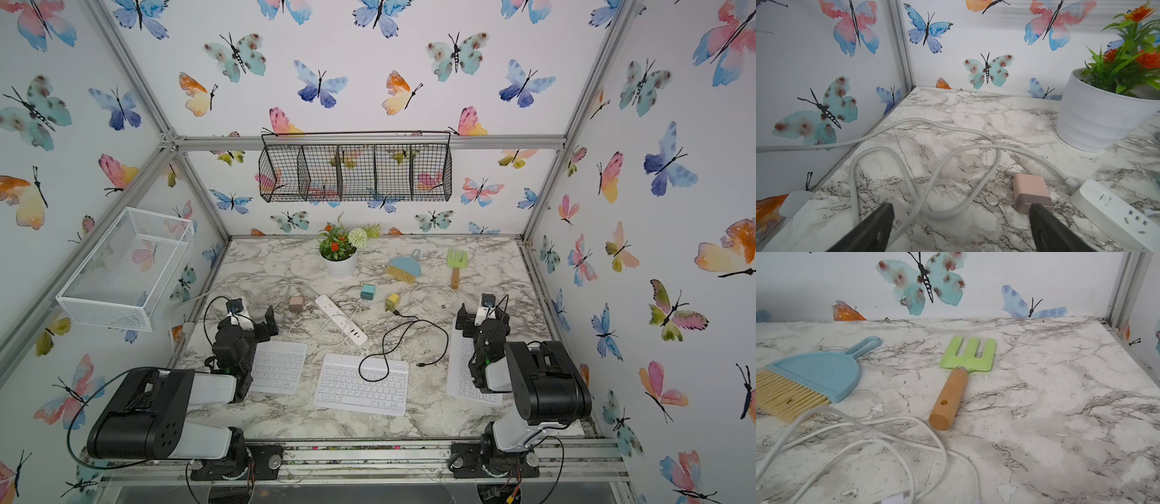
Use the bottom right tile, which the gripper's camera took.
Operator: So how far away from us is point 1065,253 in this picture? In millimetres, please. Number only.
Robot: 402
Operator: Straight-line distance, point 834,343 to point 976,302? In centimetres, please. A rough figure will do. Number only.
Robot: 25
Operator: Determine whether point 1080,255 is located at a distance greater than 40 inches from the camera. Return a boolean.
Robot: false
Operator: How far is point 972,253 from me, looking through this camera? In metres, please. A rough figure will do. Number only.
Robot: 0.42
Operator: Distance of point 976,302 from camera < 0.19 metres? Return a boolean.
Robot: false
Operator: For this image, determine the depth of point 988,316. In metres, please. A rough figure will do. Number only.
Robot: 0.47
